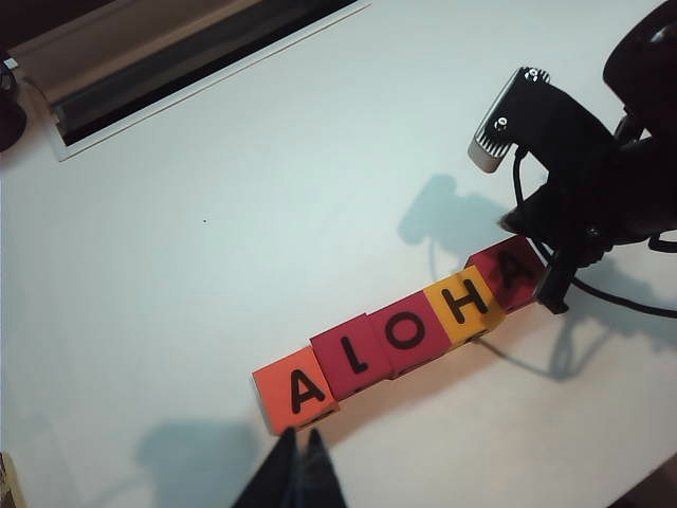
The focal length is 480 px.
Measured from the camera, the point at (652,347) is 41.5 centimeters away.
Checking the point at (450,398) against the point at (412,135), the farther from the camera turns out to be the point at (412,135).
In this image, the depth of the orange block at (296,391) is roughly 36.9 centimeters.
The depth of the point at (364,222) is 47.4 centimeters.
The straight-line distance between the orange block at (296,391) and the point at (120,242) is 24.8 centimeters.
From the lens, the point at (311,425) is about 40.6 centimeters away.
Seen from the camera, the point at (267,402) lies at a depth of 36.7 centimeters.
